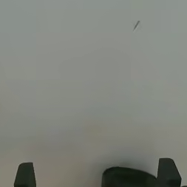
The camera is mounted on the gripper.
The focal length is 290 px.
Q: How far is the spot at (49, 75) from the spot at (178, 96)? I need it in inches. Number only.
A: 3.4
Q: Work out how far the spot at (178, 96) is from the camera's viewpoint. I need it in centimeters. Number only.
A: 18.8
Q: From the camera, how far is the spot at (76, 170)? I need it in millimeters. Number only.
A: 273
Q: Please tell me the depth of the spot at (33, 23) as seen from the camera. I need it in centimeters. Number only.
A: 17.4
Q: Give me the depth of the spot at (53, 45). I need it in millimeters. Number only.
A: 182
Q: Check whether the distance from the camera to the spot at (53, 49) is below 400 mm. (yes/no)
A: Yes.
